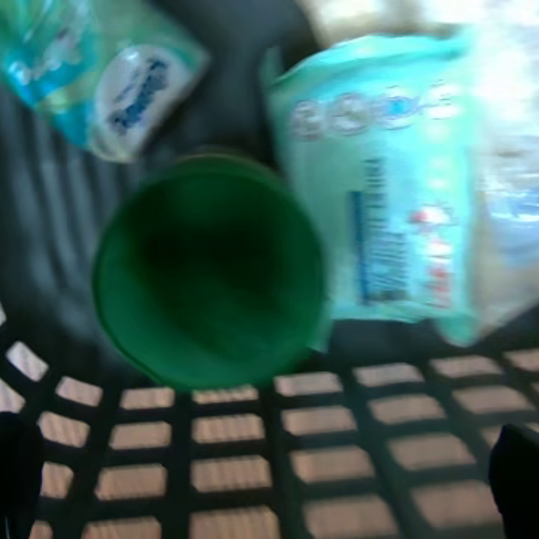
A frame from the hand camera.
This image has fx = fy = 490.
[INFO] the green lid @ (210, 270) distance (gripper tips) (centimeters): 6
